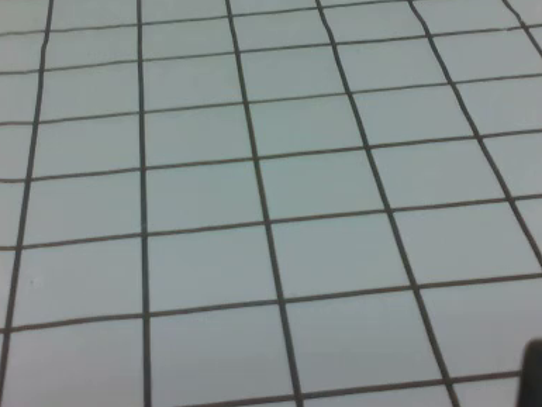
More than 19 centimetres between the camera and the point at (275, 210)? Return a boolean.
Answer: true
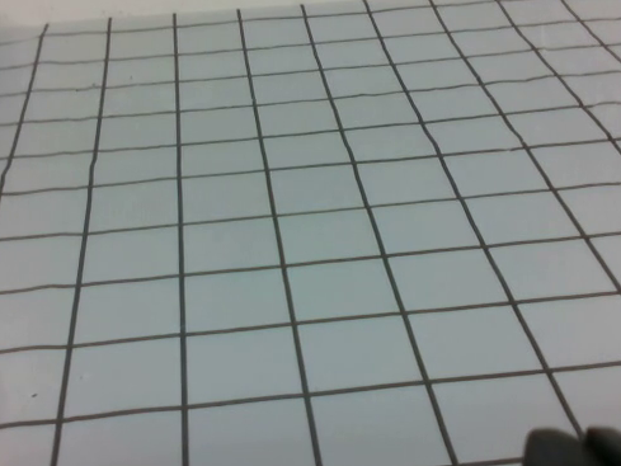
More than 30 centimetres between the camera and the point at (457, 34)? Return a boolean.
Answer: true
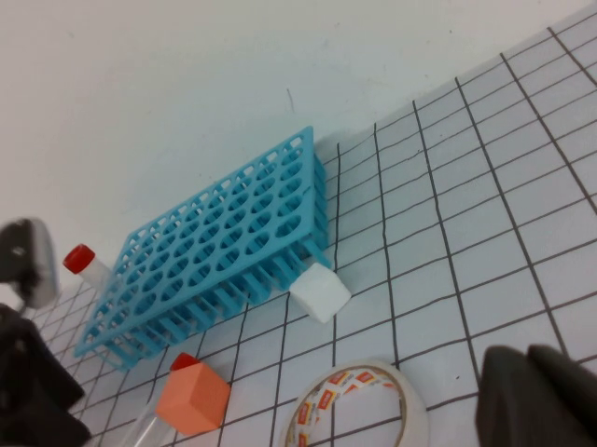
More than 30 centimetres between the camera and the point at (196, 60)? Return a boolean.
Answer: true
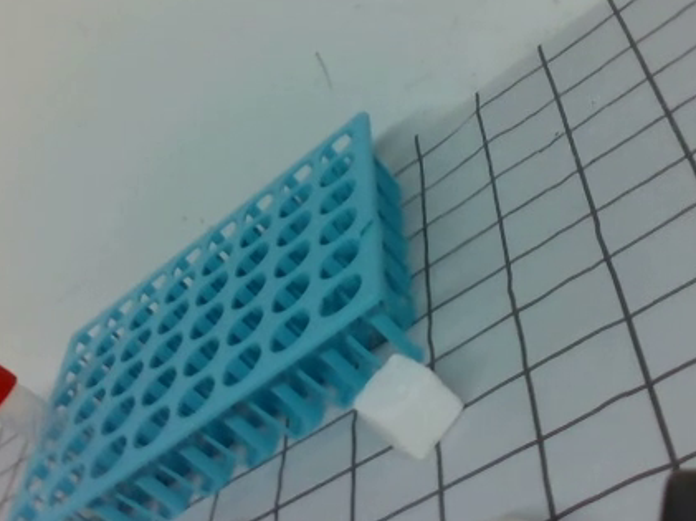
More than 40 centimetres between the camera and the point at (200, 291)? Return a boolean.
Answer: true
